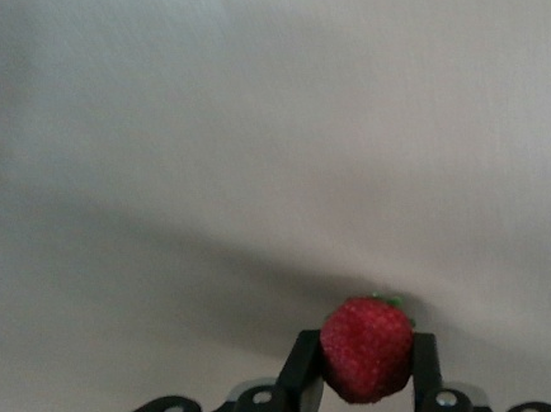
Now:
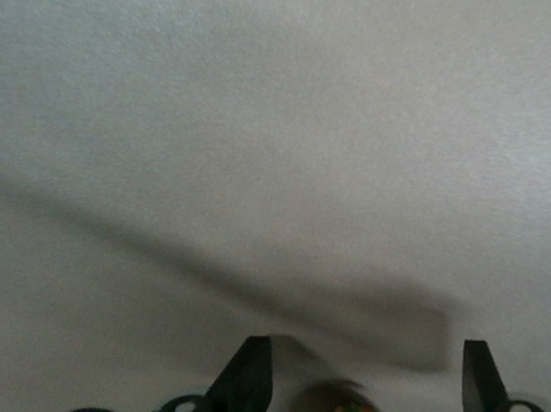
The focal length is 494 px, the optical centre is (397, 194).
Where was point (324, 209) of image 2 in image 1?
[549, 305]
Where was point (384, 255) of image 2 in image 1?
out of view
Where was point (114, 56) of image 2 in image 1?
[362, 192]
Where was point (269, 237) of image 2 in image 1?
[501, 333]
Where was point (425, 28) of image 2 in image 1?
out of view
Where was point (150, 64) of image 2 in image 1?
[392, 195]
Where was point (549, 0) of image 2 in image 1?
out of view
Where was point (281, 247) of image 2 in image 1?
[511, 341]
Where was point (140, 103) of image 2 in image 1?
[385, 229]
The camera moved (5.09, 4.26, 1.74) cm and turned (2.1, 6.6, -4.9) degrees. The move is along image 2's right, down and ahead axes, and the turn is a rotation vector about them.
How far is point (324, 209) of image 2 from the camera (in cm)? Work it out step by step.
In image 1: (549, 305)
Lens distortion: small
Corrected for the turn = (549, 305) rotated by (-2.1, -6.6, 4.9) degrees = (479, 331)
Parallax in x = 479 - 324 = 155 px
Pixels from centre = 479 - 397 = 82 px
Depth = (focal length · move right - pixels from centre · move ahead) / parallax = (494 · 5.09 - 82 · 1.74) / 155 = (2514.46 - 142.68) / 155 = 2371.78 / 155 = 15.3 cm
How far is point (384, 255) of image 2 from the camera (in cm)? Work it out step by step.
In image 1: out of view, so can't triangulate
Estimated depth ≈ 15.6 cm
